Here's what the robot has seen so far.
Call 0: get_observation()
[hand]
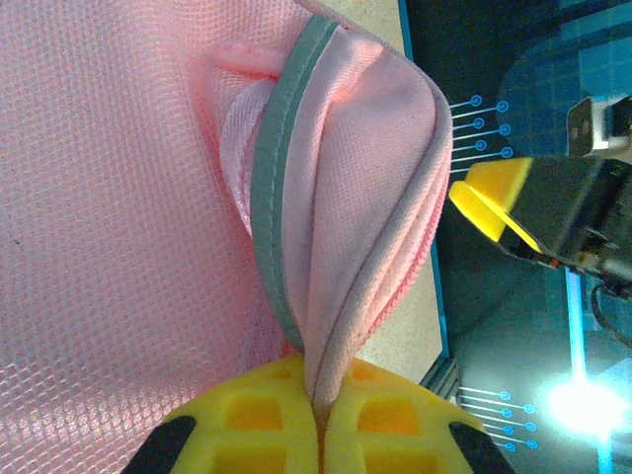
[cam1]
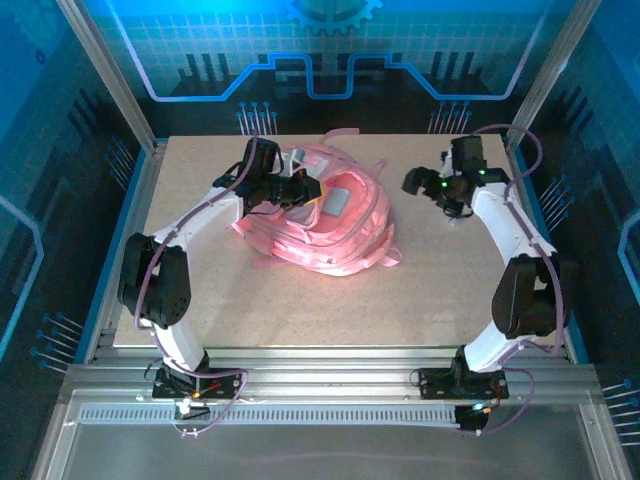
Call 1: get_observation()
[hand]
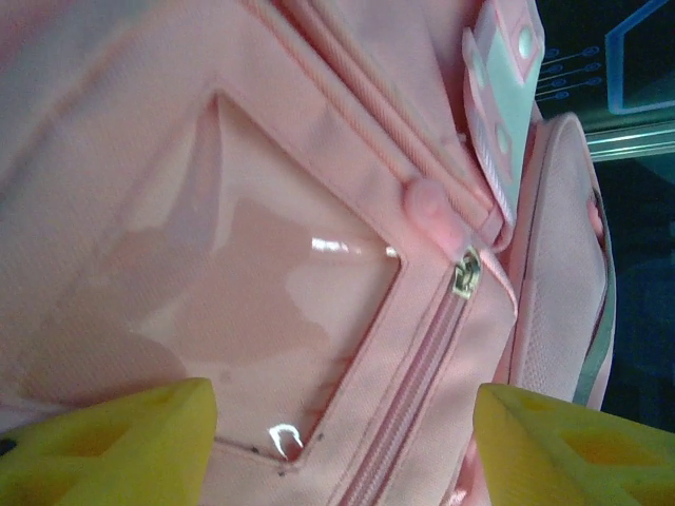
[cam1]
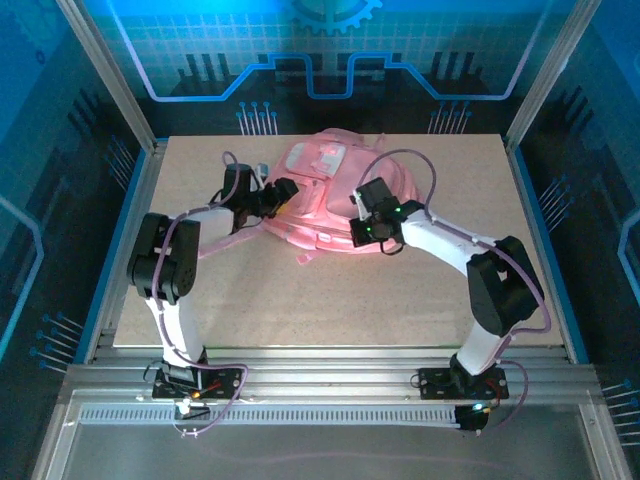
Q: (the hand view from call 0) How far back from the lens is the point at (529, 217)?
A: 223 mm
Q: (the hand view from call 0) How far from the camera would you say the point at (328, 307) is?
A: 75 mm
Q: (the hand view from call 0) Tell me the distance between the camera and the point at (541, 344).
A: 654 mm
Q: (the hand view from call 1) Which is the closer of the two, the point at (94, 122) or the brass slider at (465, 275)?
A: the point at (94, 122)
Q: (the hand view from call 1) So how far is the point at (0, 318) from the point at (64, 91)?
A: 40 mm
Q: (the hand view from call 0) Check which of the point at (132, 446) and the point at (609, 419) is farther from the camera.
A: the point at (609, 419)
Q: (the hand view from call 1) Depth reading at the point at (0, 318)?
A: 67 mm
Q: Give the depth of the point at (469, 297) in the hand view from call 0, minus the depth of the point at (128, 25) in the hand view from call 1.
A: 631 mm
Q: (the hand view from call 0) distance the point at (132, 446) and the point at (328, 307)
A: 91 mm
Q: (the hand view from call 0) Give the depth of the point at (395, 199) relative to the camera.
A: 88 mm
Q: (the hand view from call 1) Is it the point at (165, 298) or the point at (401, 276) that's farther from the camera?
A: the point at (401, 276)
